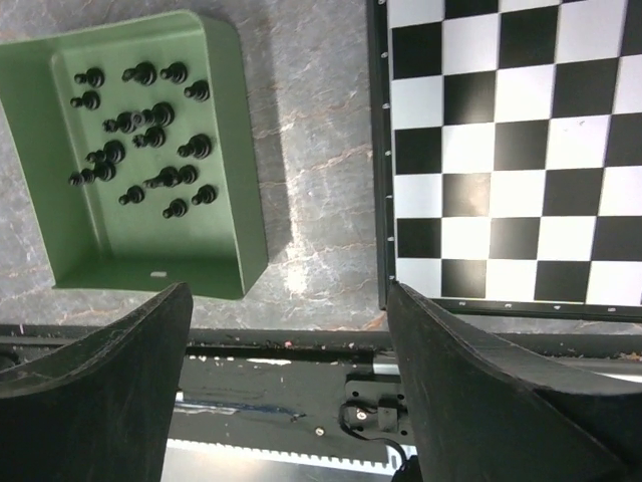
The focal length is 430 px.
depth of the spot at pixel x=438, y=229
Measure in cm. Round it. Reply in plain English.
About 31 cm.

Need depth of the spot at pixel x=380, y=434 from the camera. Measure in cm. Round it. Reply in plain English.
The camera is 40 cm from the spot at pixel x=380, y=434.

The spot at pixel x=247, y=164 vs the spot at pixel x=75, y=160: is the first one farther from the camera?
No.

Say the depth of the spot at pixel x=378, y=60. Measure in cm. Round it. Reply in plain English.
Roughly 28 cm from the viewpoint.

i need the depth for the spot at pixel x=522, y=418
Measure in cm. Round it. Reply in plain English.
It's about 7 cm away.

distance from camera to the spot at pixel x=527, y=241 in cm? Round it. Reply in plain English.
It's about 30 cm away.

